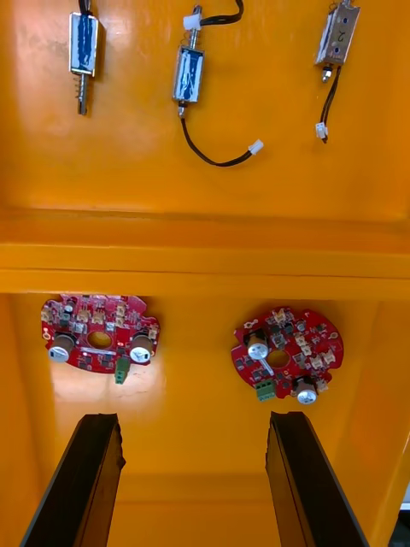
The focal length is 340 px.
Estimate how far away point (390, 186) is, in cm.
24.5
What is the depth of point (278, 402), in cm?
31.0
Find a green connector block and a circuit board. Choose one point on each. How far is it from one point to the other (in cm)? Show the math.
Green connector block: at (265, 390), depth ~ 28.8 cm
Circuit board: at (307, 343), depth ~ 27.2 cm
Gap in the image plane ~ 5.4 cm
Depth gap = 28.8 - 27.2 = 1.6 cm
Straight-line distance = sqrt(gap in the image plane**2 + depth gap**2) = sqrt(5.4**2 + 1.6**2) = 5.6 cm
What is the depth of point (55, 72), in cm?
21.0
